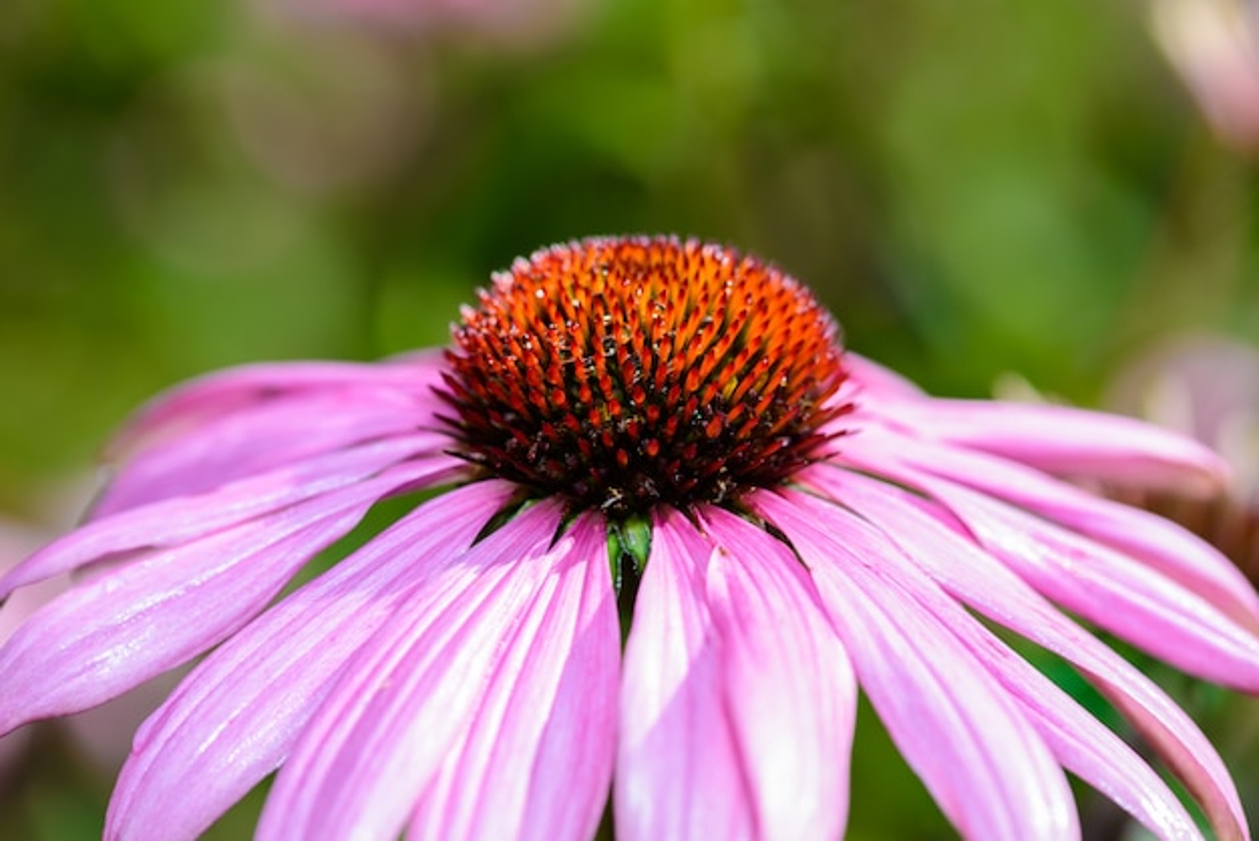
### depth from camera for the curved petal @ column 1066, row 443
18.9 centimetres

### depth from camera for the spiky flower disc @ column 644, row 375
17.7 centimetres

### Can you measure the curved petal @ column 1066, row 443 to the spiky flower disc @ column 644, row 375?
3.7 centimetres

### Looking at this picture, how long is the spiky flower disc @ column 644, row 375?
3.0 centimetres

